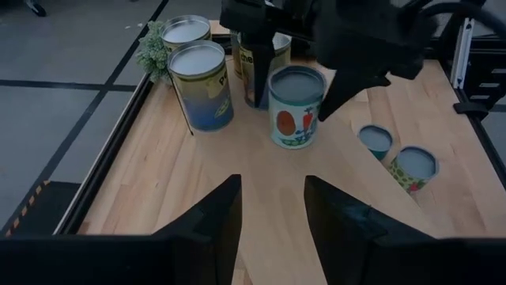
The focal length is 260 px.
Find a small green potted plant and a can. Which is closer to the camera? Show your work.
Small green potted plant: at (152, 55), depth: about 54.9 cm
Can: at (195, 62), depth: about 29.5 cm
Depths: 29.5 < 54.9
Answer: can
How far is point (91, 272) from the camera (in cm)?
3.5
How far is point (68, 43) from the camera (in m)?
2.600
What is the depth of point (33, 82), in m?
2.217
